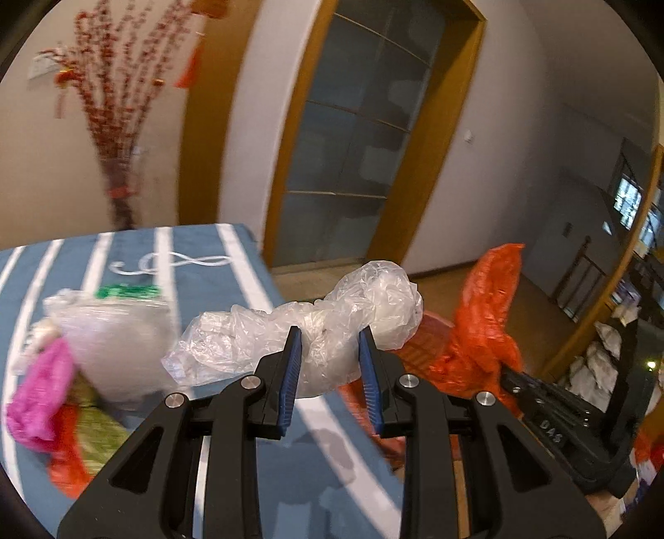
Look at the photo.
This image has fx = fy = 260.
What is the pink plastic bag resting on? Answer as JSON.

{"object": "pink plastic bag", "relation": "on", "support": "blue and white striped table"}

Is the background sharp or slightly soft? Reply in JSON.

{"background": "slightly soft"}

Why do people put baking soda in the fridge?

People put it there because it helps absorb unpleasant smells.

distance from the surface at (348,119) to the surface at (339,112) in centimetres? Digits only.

7.4

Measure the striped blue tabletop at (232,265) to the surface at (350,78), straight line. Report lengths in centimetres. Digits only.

122.7

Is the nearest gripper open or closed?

Partly open

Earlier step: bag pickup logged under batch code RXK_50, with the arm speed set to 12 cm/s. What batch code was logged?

The batch code logged was RXK_50.

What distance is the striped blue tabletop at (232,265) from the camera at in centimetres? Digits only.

39.6

